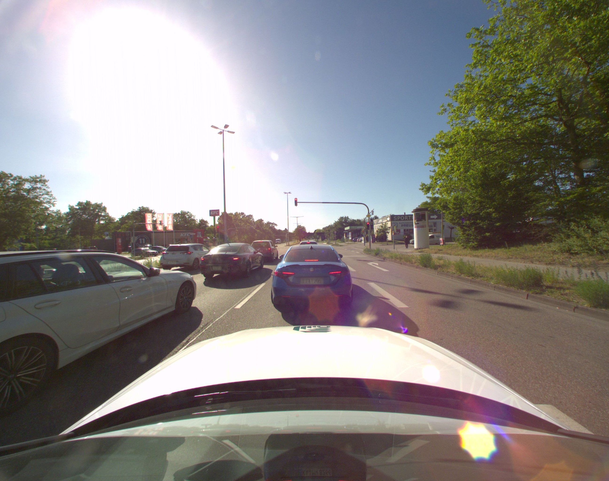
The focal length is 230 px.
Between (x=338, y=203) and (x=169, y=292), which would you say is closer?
(x=169, y=292)

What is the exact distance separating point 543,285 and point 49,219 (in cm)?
3597

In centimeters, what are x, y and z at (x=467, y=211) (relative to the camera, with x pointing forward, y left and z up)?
(1469, -1023, 179)

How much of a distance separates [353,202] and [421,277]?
54.2 ft

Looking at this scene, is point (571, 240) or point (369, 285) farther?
point (571, 240)

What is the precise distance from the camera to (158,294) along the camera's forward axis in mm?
4070

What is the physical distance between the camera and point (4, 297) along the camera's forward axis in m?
2.14

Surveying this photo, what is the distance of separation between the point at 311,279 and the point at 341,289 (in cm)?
63

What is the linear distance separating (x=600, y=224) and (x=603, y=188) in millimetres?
1960

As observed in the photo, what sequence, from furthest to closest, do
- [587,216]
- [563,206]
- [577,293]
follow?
1. [563,206]
2. [587,216]
3. [577,293]

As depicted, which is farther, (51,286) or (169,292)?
(169,292)

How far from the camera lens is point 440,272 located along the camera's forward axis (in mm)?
9600

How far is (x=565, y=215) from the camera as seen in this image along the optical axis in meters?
10.1

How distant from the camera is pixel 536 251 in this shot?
10725 mm

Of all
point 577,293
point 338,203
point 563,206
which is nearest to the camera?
point 577,293

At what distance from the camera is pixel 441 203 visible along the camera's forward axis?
1757 cm

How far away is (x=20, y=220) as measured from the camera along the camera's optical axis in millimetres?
19779

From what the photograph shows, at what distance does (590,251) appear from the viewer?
8.86 m

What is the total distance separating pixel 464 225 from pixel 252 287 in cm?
1511

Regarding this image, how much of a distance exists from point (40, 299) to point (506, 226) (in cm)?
1947

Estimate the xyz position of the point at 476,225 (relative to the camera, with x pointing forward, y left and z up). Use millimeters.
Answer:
(14420, -10623, 842)

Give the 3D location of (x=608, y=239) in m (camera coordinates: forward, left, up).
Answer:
(8.45, -11.14, -0.02)

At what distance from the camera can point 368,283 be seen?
7.81 m
